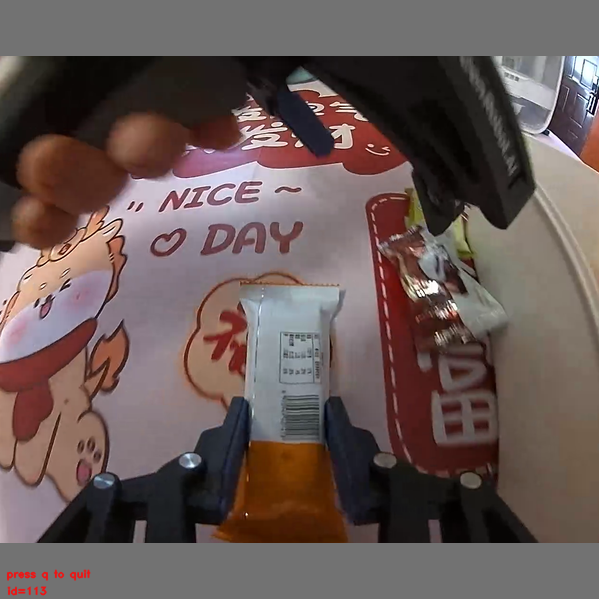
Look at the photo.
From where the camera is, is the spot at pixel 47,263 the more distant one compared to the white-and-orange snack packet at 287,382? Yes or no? Yes
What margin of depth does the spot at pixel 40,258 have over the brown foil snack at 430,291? 80 millimetres
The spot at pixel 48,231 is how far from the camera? 53 millimetres
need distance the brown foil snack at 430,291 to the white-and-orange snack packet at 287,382 89 millimetres
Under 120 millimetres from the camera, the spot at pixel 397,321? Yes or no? No
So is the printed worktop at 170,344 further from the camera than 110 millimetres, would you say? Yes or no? Yes
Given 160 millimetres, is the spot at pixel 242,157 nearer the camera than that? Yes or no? No
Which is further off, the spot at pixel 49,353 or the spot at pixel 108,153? The spot at pixel 49,353
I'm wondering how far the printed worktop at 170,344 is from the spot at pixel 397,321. 129 millimetres
